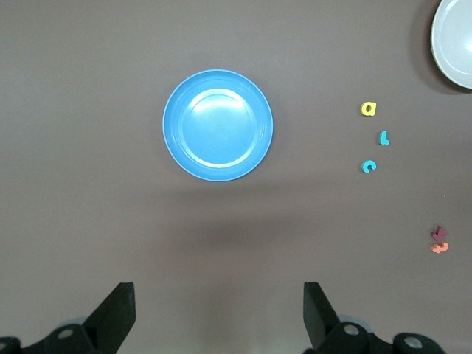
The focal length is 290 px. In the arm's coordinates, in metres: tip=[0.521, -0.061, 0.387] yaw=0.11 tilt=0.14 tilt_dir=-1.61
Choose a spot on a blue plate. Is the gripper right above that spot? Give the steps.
Blue plate: at (218, 125)
Where the gripper would land: (236, 166)
Gap right in the image ≈ -0.032 m
Gap up in the image ≈ 0.076 m
Image right, in the arm's axes = (cos(yaw), sin(yaw)) = (cos(0.11), sin(0.11)) = (0.994, 0.110)
Image up, in the arm's axes = (-sin(yaw), cos(yaw)) = (-0.110, 0.994)
Move = gap right × image right + gap up × image up = -0.032 × (0.994, 0.110) + 0.076 × (-0.110, 0.994) = (-0.040, 0.072) m
Target = tip + move = (0.521, -0.061) + (-0.040, 0.072) = (0.481, 0.011) m
Distance to move = √((-0.040)² + 0.072²) = 0.082 m
Lined up (within 0.02 m)? 0.082 ≥ 0.02, so no
